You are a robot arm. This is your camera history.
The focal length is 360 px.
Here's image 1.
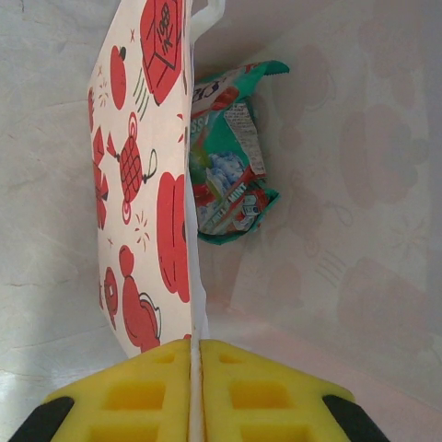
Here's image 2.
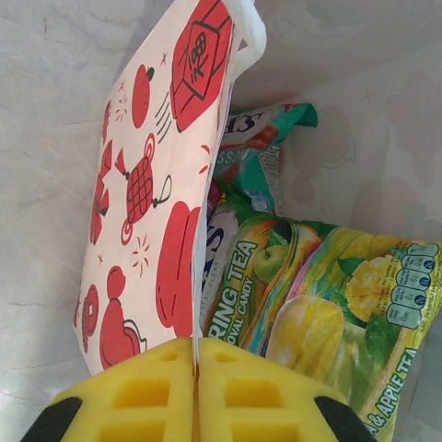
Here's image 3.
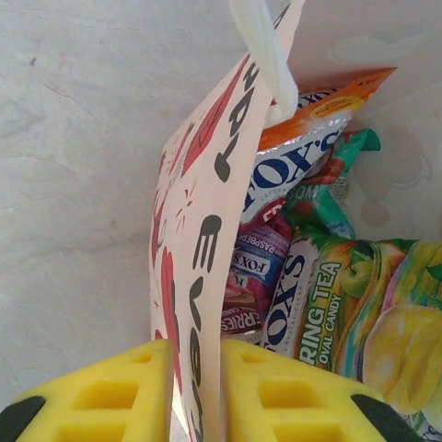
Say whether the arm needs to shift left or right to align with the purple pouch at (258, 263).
right
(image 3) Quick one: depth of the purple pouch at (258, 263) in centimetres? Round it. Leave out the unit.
25
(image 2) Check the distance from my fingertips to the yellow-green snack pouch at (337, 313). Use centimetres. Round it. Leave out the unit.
9
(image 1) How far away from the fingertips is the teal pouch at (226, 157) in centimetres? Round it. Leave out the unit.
18
